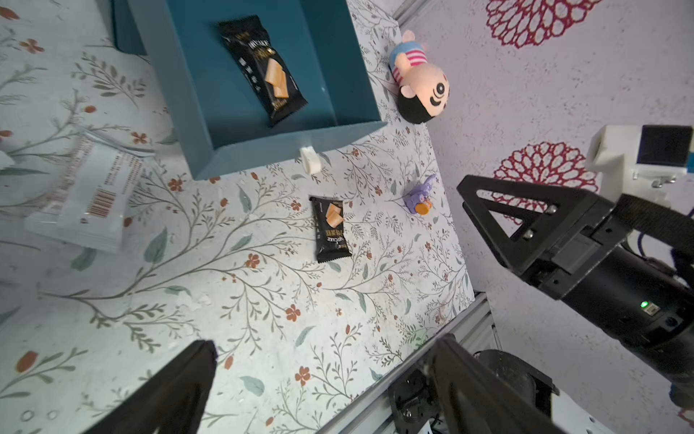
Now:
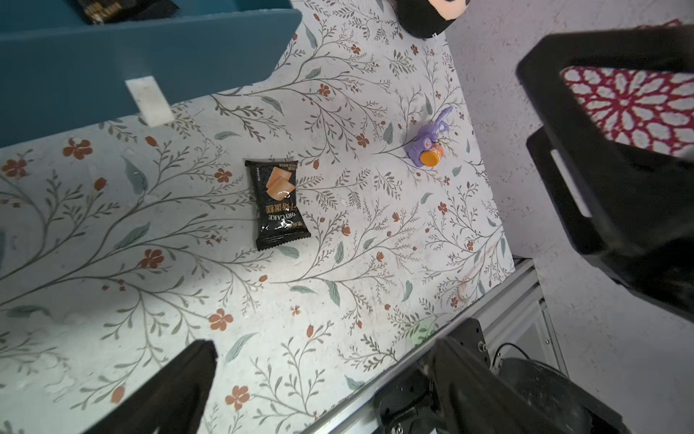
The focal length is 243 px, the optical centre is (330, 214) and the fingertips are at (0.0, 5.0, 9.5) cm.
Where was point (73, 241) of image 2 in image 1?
[206, 242]
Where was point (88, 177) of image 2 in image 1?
[217, 196]
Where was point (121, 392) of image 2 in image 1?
[231, 361]
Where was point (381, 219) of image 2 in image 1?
[390, 250]
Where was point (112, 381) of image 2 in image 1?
[225, 351]
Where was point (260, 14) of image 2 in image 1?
[370, 123]
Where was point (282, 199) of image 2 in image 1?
[335, 227]
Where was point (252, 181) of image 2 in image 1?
[314, 211]
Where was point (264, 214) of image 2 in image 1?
[324, 236]
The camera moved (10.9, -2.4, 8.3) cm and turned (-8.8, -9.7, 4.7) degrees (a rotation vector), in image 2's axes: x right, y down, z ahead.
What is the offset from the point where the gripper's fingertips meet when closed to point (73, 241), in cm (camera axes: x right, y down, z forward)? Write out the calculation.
Same point in image 1: (206, 242)
Lens distortion: small
With the camera's turn undone = (206, 242) rotated by (8.8, 9.7, -4.7) degrees = (256, 212)
Disparity in x = 256 - 73 = 183 px
Pixels from centre = 256 - 330 = -74 px
Depth = (focal length * move right - pixels from centre * move ahead) / disparity = (243 * 10.9 - (-74) * 8.3) / 183 = (2648.7 - (-614.2)) / 183 = 3262.9 / 183 = 17.8 cm
Right of the camera ~ -18.8 cm
Down from the camera ~ 1.8 cm
From the fingertips = (right, down, depth) - fingertips = (-18.8, 1.8, 17.8) - (0.0, 5.0, 9.5) = (-18.8, -3.2, 8.3) cm
Between the fingers? no
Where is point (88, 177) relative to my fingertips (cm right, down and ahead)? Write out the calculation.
Same point in image 1: (217, 196)
Lens distortion: small
With the camera's turn undone = (217, 196) rotated by (8.8, 9.7, -4.7) degrees = (260, 167)
Disparity in x = 260 - 88 = 172 px
Pixels from centre = 260 - 330 = -70 px
Depth = (focal length * move right - pixels from centre * move ahead) / disparity = (243 * 10.9 - (-70) * 8.3) / 172 = (2648.7 - (-581)) / 172 = 3229.7 / 172 = 18.8 cm
Right of the camera ~ -18.7 cm
Down from the camera ~ -2.7 cm
From the fingertips = (right, down, depth) - fingertips = (-18.7, -2.7, 18.8) - (0.0, 5.0, 9.5) = (-18.7, -7.7, 9.3) cm
Between the fingers? no
